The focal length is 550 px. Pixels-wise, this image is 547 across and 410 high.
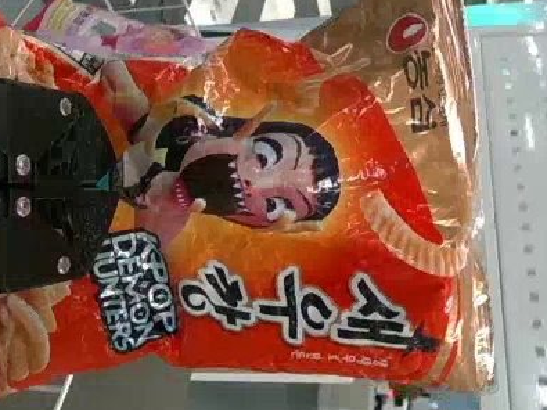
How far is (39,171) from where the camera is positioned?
14.0 centimetres

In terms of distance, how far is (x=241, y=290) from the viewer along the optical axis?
178 millimetres

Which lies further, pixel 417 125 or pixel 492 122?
pixel 492 122

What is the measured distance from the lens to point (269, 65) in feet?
0.588

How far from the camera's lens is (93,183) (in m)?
0.163

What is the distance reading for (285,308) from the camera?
6.88 inches

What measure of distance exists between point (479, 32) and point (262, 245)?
14.40 inches

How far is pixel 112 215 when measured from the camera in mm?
175

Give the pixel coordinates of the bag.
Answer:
(269,187)

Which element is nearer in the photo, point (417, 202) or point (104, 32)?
point (417, 202)

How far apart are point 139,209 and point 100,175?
1.8cm

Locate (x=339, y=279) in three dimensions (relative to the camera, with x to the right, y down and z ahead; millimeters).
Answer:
(21, 23, 170)

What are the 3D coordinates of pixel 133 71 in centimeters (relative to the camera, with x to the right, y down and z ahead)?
(-5.3, -5.1, 20.7)

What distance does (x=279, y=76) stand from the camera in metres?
0.177

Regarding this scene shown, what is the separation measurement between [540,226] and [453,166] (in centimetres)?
20.1

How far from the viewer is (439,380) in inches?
6.36

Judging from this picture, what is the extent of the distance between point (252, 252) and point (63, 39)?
30.2 cm
